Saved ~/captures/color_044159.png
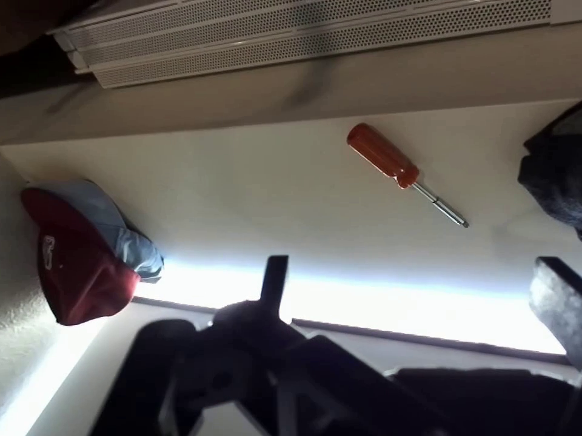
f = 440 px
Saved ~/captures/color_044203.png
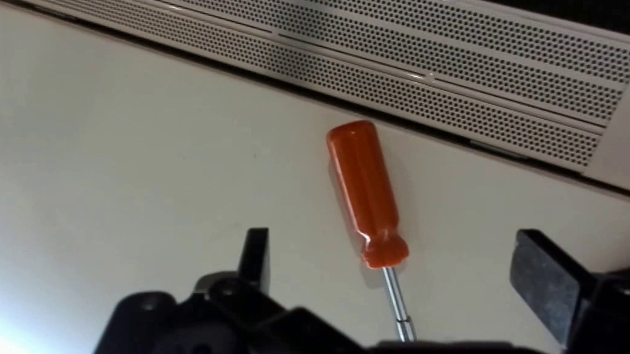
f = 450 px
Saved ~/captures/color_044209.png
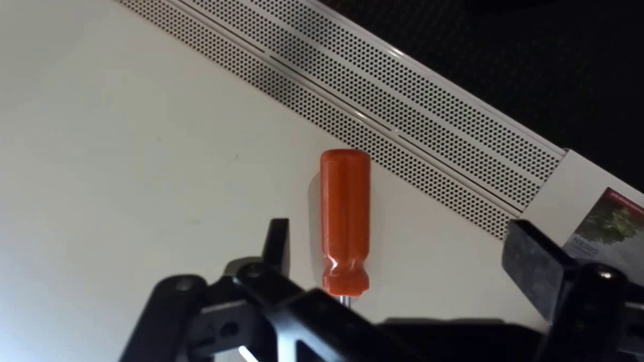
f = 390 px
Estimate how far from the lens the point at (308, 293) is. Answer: 9.7 cm
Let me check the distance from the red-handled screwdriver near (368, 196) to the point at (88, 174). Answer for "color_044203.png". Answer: 21.6 cm
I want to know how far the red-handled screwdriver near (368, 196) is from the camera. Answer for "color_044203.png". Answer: 25.4 cm
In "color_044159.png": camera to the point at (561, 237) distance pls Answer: 48.0 cm
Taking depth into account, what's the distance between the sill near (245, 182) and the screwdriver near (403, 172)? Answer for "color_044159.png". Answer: 22.7 cm
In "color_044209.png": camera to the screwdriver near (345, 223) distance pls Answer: 22.4 cm
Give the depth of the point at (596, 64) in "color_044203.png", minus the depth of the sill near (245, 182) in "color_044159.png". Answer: -24.0 cm
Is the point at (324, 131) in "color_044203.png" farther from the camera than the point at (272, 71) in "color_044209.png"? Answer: Nope
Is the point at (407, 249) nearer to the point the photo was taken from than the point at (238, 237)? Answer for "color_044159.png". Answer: Yep
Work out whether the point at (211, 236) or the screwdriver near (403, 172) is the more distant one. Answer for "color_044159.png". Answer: The point at (211, 236)
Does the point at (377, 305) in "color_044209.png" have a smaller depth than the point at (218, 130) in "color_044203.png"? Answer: Yep
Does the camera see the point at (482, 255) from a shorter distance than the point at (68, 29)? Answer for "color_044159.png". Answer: Yep
